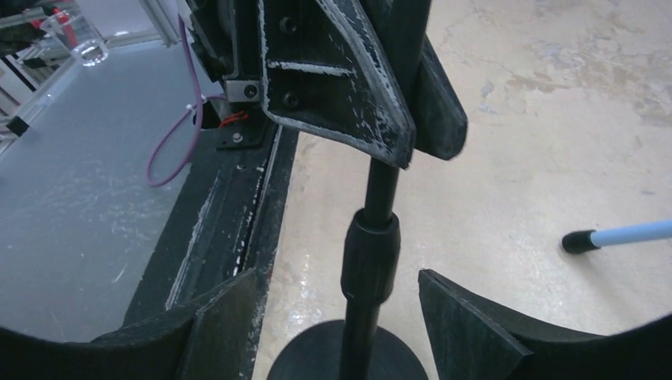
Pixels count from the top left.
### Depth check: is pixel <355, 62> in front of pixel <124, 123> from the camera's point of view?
yes

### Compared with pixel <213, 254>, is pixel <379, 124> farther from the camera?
no

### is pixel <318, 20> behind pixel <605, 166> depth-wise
no

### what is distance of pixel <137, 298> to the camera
Approximately 36.2 centimetres.

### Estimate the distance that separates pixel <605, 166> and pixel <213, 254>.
~42.8 centimetres

